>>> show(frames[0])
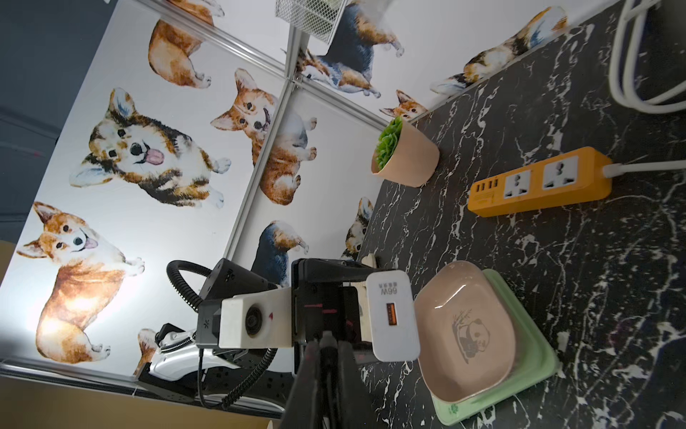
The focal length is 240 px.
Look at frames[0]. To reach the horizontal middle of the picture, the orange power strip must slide left.
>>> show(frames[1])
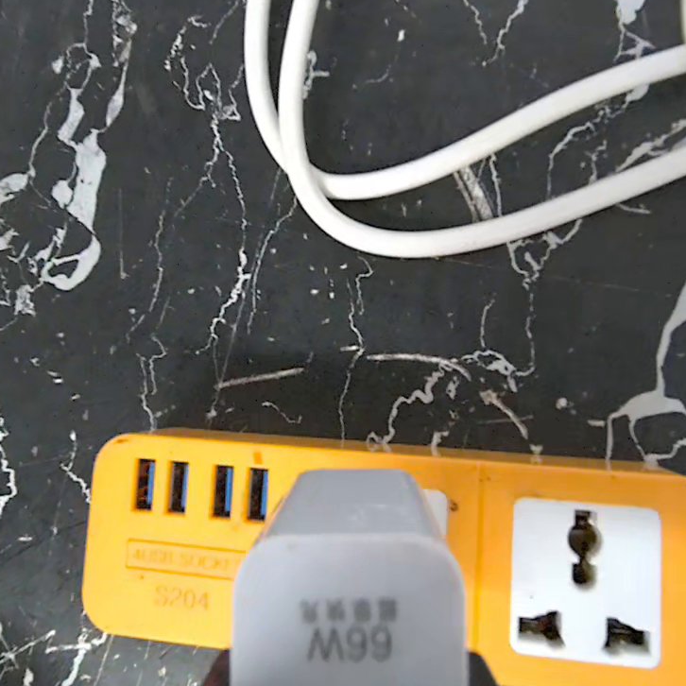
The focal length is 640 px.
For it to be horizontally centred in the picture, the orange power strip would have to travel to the right.
